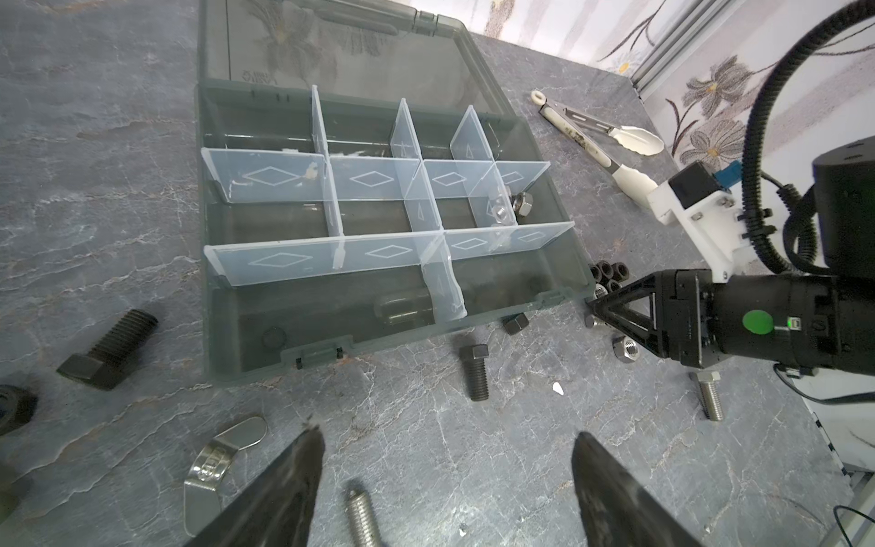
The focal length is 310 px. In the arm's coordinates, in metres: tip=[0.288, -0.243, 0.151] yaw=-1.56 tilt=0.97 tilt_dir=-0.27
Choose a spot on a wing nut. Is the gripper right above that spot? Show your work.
Wing nut: at (222, 464)
Going straight down, the gripper lands at: (364, 436)
Offset right in the image ~ -0.079 m
Offset up in the image ~ -0.011 m
Image right, in the arm's axes = (cos(yaw), sin(yaw)) = (cos(-1.56), sin(-1.56)) = (0.011, -1.000)
Image up, in the arm's axes = (-sin(yaw), cos(yaw)) = (1.000, 0.011)
Move = offset right * image right + offset up * image up = -0.079 * (0.011, -1.000) + (-0.011) * (1.000, 0.011) = (-0.012, 0.079) m
Goal = tip + move = (0.288, -0.243) + (-0.012, 0.079) = (0.276, -0.164) m
Distance to move = sqrt((-0.012)**2 + 0.079**2) = 0.080 m
Lined up (within 0.02 m)? 0.080 >= 0.02, so no
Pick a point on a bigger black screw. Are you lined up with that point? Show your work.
Bigger black screw: at (108, 350)
Going straight down, the gripper lands at: (364, 436)
Offset right in the image ~ -0.145 m
Offset up in the image ~ 0.041 m
Image right, in the arm's axes = (cos(yaw), sin(yaw)) = (cos(-1.56), sin(-1.56)) = (0.011, -1.000)
Image up, in the arm's axes = (-sin(yaw), cos(yaw)) = (1.000, 0.011)
Move = offset right * image right + offset up * image up = -0.145 * (0.011, -1.000) + 0.041 * (1.000, 0.011) = (0.039, 0.145) m
Goal = tip + move = (0.288, -0.243) + (0.039, 0.145) = (0.327, -0.098) m
Distance to move = sqrt(0.039**2 + 0.145**2) = 0.150 m
Lined up (within 0.02 m)? 0.150 >= 0.02, so no
